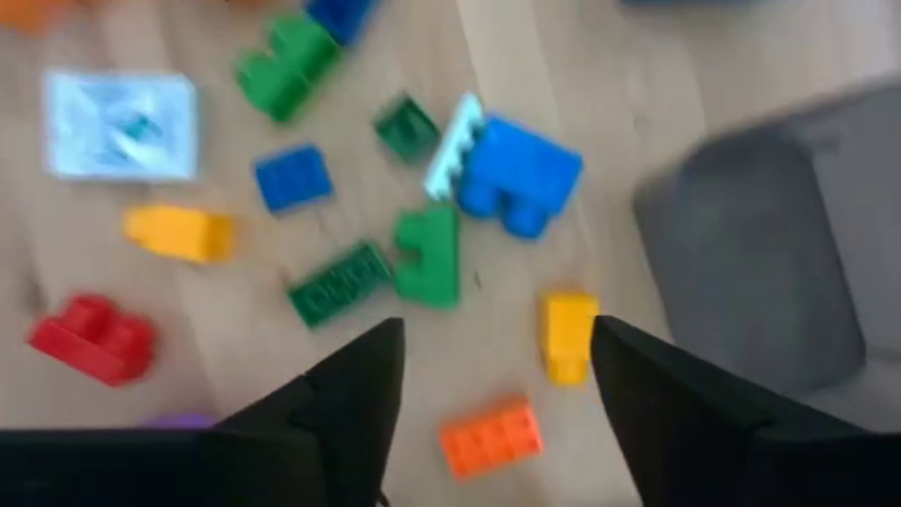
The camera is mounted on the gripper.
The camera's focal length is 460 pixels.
Question: Is it accurate to tell a viewer of this photo that the orange two-by-four brick at (493, 438) sits on the right side of the blue brick at (292, 173)?
Answer: yes

Question: If a tape measure were stretched from the orange two-by-four brick at (493, 438) to the blue brick at (292, 173), which way would it unroll in the image, right or left?
Answer: left

Question: Would tapping the yellow brick at (183, 233) from the left move it closer to the middle of the image?
Answer: yes

Question: Were the photo printed and hung upside down on a wall, which of the blue brick at (292, 173) or the orange two-by-four brick at (493, 438) would be seen nearer the ceiling?
Answer: the orange two-by-four brick

Question: Turning the photo upside down by spinning it 180 degrees, on which side would the yellow brick at (183, 233) appear, right or left?
Answer: right

